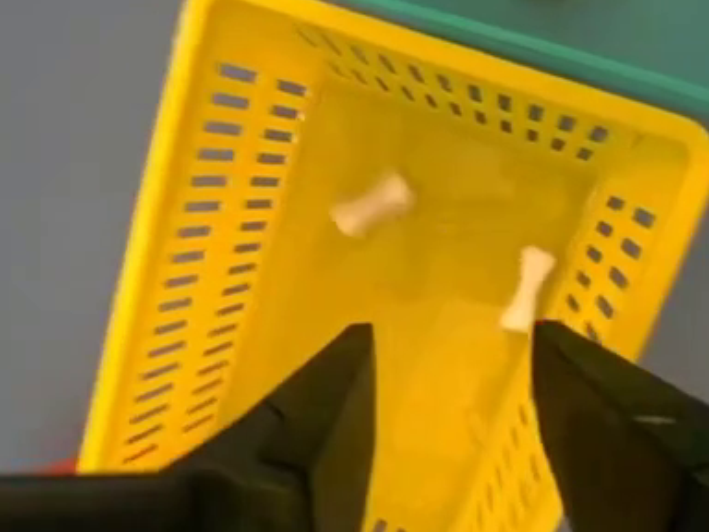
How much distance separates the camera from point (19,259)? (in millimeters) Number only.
235
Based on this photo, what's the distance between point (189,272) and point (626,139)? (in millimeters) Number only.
114
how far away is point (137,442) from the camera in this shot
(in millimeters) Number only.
176
